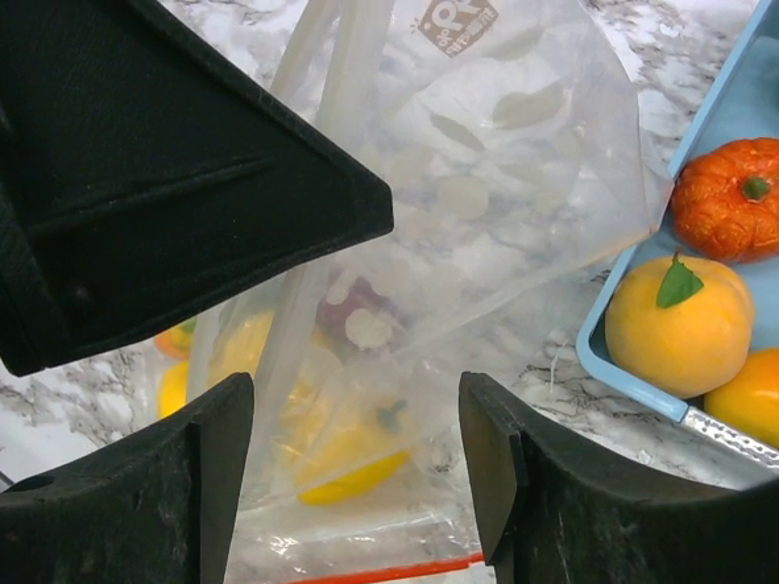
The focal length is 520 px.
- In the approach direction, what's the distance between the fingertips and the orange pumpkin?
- ~6.5 inches.
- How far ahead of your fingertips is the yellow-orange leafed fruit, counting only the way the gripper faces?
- ~3.4 inches.
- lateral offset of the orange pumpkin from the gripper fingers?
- Right 8.8 inches.
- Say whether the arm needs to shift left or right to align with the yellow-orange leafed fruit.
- Right.
